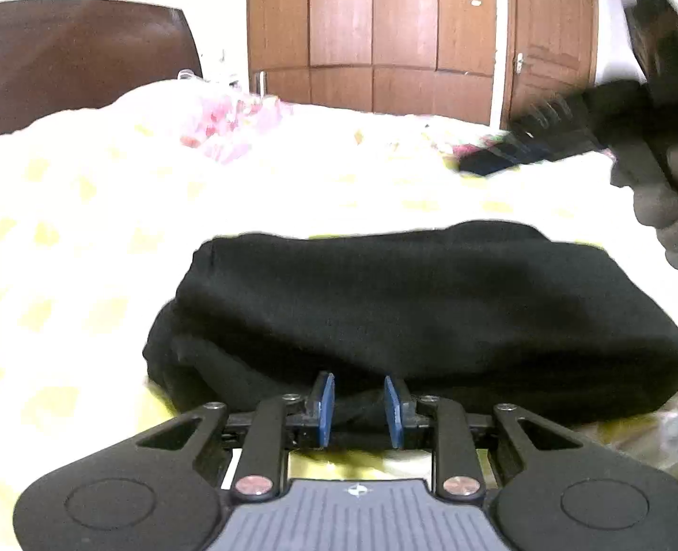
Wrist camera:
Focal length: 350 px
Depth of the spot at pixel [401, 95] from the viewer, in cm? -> Roughly 215.4 cm
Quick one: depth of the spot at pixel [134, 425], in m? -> Roughly 0.191 m
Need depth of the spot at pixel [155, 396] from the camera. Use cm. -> Roughly 21.4 cm
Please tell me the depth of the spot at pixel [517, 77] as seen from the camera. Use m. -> Roughly 2.405 m
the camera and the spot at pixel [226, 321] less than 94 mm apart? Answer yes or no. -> No
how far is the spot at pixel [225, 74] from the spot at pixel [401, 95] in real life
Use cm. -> Roughly 120.0 cm
